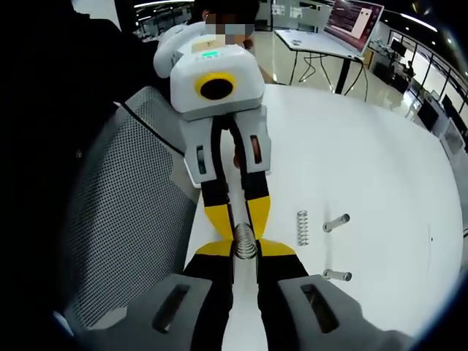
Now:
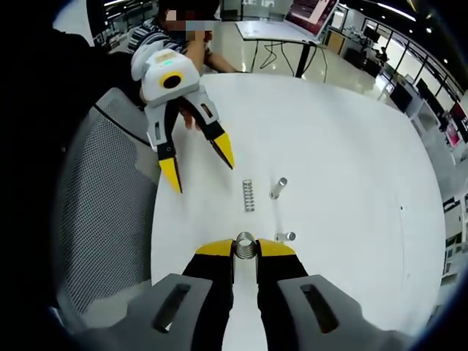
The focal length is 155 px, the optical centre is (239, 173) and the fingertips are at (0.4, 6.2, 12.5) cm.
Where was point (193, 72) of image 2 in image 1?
[255, 76]
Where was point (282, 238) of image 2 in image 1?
[334, 276]
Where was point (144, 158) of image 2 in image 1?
[181, 172]
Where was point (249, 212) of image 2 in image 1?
[302, 246]
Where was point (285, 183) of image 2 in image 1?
[347, 220]
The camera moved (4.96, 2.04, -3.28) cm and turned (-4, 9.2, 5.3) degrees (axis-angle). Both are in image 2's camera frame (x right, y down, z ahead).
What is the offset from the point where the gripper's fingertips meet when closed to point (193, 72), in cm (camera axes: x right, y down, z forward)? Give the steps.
In image 1: (255, 76)
Lens distortion: too large to triangulate
Depth by eye ≈ 15.0 cm
Right of the camera ≈ -5.5 cm
Down from the camera ≈ -12.1 cm
From the fingertips = (right, down, depth) - fingertips = (-5.5, -12.1, 15.0) - (0.4, 6.2, 12.5) = (-5.9, -18.3, 2.5) cm
Would closing now pinch that exact spot? no
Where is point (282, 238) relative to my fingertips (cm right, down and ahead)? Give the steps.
In image 1: (334, 276)
Lens distortion: too large to triangulate
Depth by eye ≈ 19.2 cm
Right of the camera ≈ 5.8 cm
Down from the camera ≈ 8.9 cm
From the fingertips = (right, down, depth) - fingertips = (5.8, 8.9, 19.2) - (0.4, 6.2, 12.5) = (5.4, 2.7, 6.7) cm
Would closing now pinch that exact spot? no
